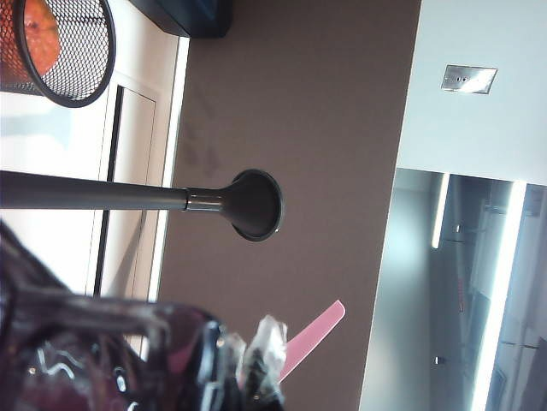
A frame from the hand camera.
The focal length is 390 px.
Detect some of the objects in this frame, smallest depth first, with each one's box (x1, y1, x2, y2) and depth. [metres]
- red orange fruit: [0, 0, 61, 83], 0.257 m
- black mesh basket: [0, 0, 115, 107], 0.289 m
- metal wall outlet: [441, 65, 497, 94], 1.790 m

